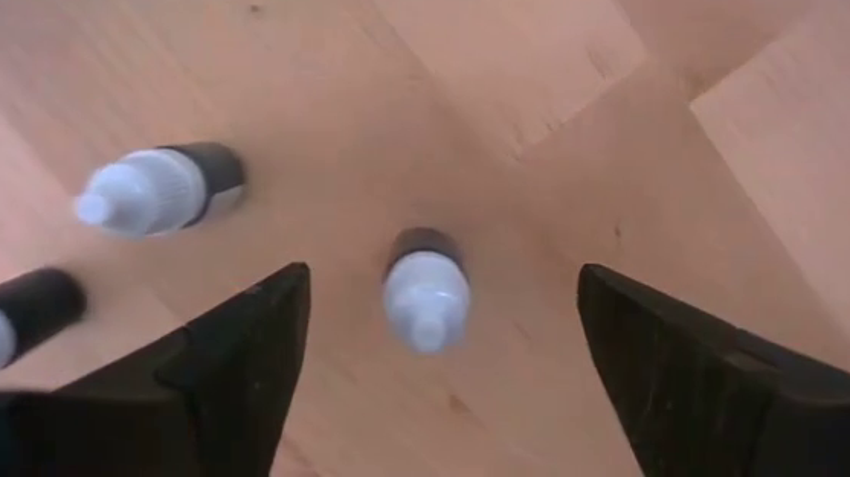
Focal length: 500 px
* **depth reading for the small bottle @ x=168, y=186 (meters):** 0.095
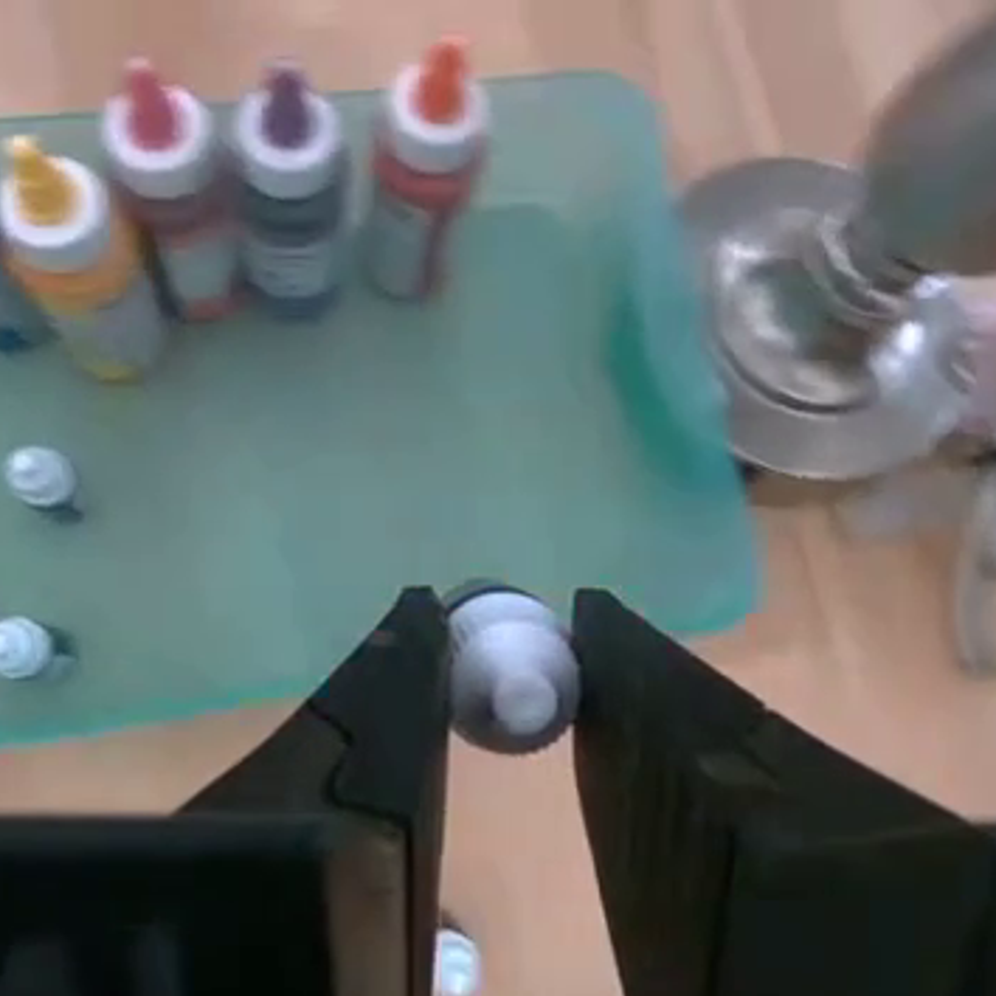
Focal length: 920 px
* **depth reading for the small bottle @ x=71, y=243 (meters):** 0.238
